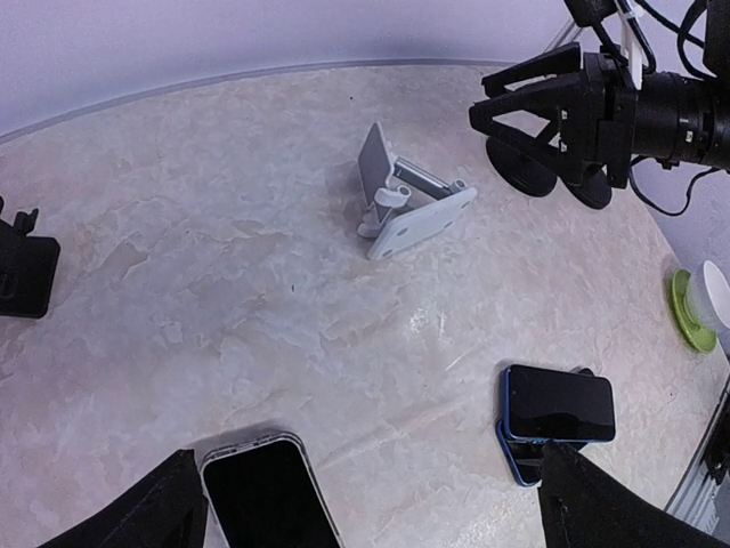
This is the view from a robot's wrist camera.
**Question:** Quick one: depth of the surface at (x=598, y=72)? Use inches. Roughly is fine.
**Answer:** 7

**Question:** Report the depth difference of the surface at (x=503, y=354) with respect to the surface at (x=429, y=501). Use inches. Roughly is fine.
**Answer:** 3

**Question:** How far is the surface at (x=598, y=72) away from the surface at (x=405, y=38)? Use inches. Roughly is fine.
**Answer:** 17

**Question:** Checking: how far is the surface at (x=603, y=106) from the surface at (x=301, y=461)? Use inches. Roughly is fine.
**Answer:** 11

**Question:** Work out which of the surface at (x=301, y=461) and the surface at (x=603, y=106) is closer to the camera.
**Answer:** surface at (x=603, y=106)

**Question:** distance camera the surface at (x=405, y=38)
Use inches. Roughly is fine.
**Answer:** 21

